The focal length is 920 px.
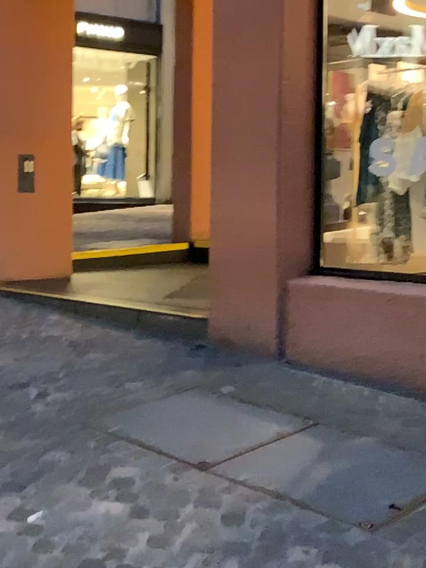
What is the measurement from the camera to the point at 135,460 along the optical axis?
3.51 meters

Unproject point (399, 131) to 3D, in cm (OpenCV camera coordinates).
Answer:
(99, -81, 491)

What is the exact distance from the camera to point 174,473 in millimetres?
3393

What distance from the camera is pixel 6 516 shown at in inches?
118

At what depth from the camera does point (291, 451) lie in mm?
3613

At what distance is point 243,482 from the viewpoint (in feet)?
10.9

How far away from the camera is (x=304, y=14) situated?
4.75 metres

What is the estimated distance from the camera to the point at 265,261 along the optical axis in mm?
4907

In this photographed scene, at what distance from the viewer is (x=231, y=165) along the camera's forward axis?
4.92 metres

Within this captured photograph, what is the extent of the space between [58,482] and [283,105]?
7.84 ft

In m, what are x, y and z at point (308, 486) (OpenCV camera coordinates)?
(0.33, 0.69, 3.29)

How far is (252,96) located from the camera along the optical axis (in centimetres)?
483

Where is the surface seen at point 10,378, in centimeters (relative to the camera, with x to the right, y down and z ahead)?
(-99, 46, 449)
